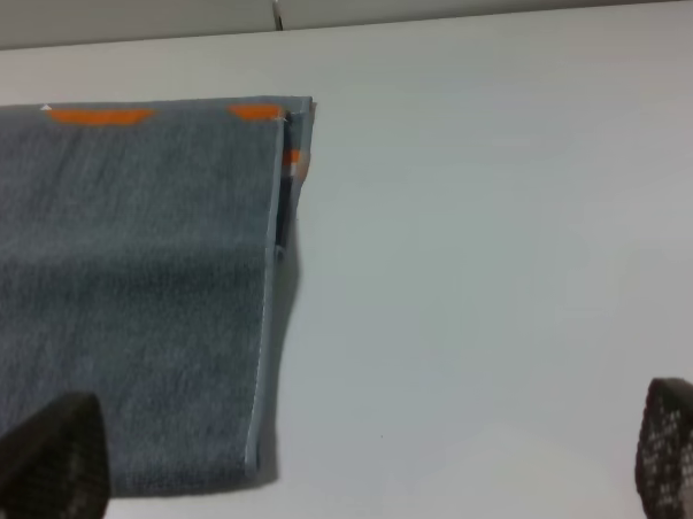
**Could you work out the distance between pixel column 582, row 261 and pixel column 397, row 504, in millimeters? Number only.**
203

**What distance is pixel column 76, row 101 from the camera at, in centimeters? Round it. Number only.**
60

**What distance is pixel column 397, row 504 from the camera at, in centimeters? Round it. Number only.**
37

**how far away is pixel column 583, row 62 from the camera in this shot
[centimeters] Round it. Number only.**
59

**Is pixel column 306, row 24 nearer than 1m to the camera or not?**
yes

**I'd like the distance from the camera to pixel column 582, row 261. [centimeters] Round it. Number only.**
46

